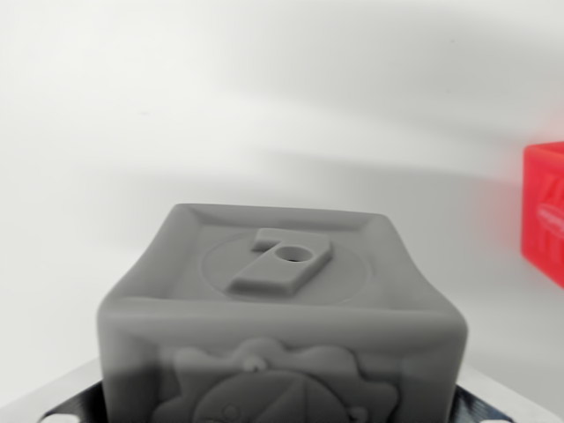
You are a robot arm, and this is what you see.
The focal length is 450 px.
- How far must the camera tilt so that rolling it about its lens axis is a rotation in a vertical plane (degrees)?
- 74°
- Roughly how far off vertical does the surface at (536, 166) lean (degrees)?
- 2°
